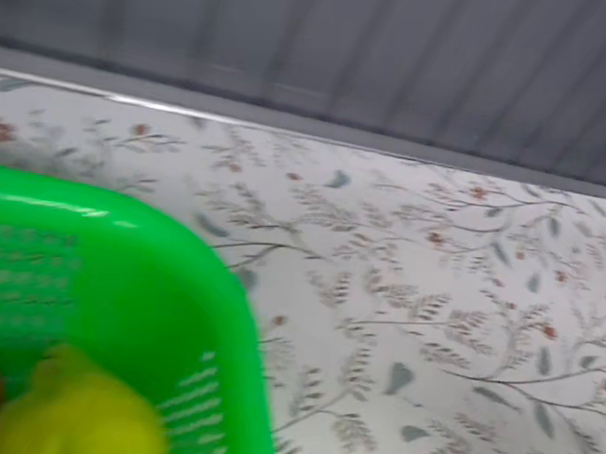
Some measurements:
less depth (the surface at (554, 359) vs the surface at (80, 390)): surface at (80, 390)
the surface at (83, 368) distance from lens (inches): 11.8
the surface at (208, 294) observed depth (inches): 12.1
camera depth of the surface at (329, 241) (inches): 19.1
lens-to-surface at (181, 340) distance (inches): 12.5
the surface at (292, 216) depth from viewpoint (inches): 19.2
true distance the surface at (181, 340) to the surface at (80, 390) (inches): 1.9
